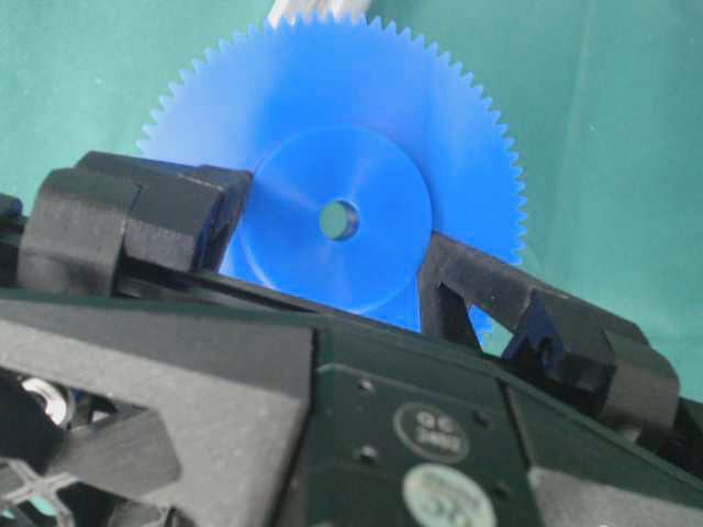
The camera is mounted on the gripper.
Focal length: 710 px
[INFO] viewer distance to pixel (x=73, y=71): 273 mm
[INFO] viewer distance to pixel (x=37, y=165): 281 mm
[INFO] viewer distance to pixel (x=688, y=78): 300 mm
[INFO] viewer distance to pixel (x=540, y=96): 292 mm
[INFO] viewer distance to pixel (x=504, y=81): 289 mm
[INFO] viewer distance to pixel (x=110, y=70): 274 mm
